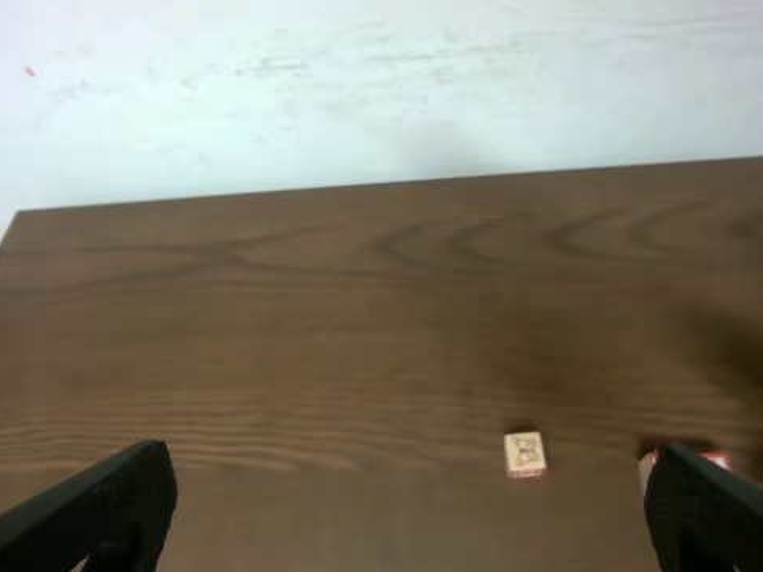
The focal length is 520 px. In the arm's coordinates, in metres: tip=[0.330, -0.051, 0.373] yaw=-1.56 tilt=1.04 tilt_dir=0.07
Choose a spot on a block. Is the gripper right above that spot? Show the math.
Block: at (523, 444)
Going straight down, the gripper lands: below the image
Gap right in the image: about 0.065 m
Gap up in the image: about 0.104 m
Image right, in the arm's axes = (cos(yaw), sin(yaw)) = (cos(-1.56), sin(-1.56)) = (0.011, -1.000)
Image up, in the arm's axes = (-sin(yaw), cos(yaw)) = (1.000, 0.011)
Move = gap right * image right + gap up * image up = 0.065 * (0.011, -1.000) + 0.104 * (1.000, 0.011) = (0.105, -0.064) m
New position = tip + move = (0.330, -0.051) + (0.105, -0.064) = (0.435, -0.115) m
Length of the move = sqrt(0.105^2 + (-0.064)^2) = 0.123 m
Lined up (within 0.02 m)? 0.123 >= 0.02, so no
